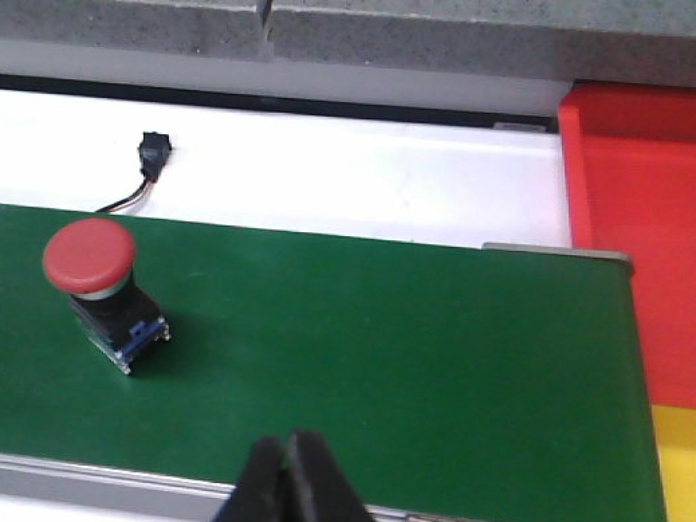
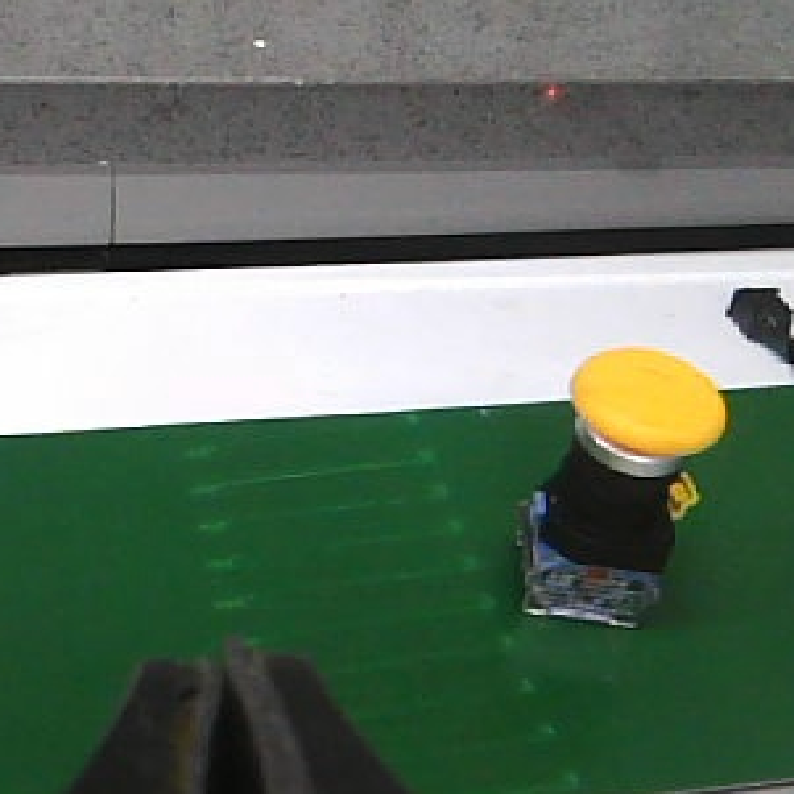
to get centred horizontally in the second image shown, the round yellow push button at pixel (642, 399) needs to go left.
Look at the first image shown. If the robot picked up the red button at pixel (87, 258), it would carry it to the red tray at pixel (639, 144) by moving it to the right in the frame.
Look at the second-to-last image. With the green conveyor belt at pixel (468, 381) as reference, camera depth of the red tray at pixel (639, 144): farther.
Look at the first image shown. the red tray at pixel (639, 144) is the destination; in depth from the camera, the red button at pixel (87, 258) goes farther
